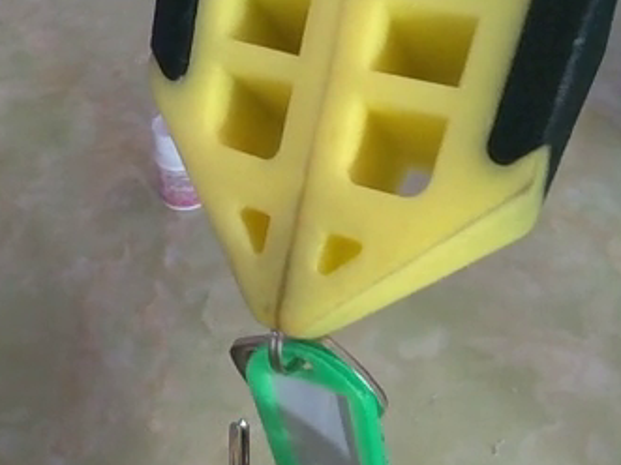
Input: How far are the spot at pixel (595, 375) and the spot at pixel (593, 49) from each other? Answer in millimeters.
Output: around 283 mm
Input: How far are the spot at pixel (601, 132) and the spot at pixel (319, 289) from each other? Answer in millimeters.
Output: around 412 mm
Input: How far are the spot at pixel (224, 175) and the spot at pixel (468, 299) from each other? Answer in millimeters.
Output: around 286 mm
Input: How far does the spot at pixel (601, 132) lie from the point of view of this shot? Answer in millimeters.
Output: around 462 mm
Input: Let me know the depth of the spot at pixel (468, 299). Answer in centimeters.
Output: around 36.5 cm
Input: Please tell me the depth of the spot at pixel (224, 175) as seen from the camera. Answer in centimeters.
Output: around 9.5 cm
